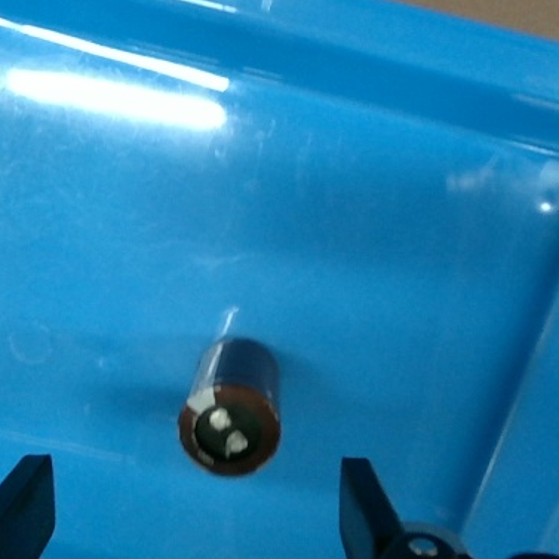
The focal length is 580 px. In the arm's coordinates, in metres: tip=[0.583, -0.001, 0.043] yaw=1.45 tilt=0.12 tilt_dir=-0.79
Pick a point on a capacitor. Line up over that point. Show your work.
Capacitor: at (230, 405)
Going straight down, the gripper lands at: (213, 425)
Offset right in the picture ≈ 0.010 m
Offset up in the picture ≈ 0.025 m
Picture right, in the arm's axes = (cos(yaw), sin(yaw)) = (cos(1.45), sin(1.45)) = (0.121, 0.993)
Picture up, in the arm's axes = (-sin(yaw), cos(yaw)) = (-0.993, 0.121)
Move = offset right × picture right + offset up × picture up = 0.010 × (0.121, 0.993) + 0.025 × (-0.993, 0.121) = (-0.024, 0.013) m
Goal = tip + move = (0.583, -0.001) + (-0.024, 0.013) = (0.559, 0.012) m
Length of the move = √((-0.024)² + 0.013²) = 0.027 m
Lined up before the move (within 0.02 m)? 0.027 ≥ 0.02, so no
